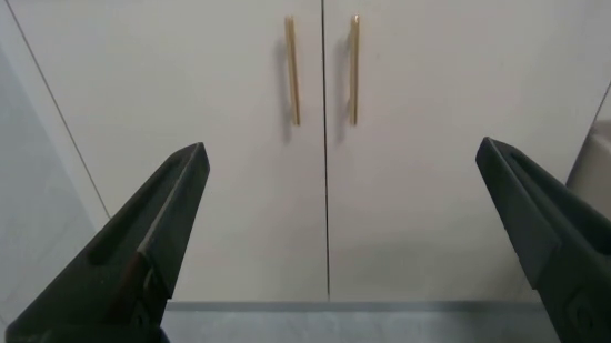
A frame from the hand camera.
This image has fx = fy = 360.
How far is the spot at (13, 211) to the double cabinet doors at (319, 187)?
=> 422 millimeters.
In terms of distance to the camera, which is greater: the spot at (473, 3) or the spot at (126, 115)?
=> The spot at (126, 115).
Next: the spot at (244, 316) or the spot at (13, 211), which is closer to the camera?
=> The spot at (13, 211).
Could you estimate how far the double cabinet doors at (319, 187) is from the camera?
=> 575 millimeters.
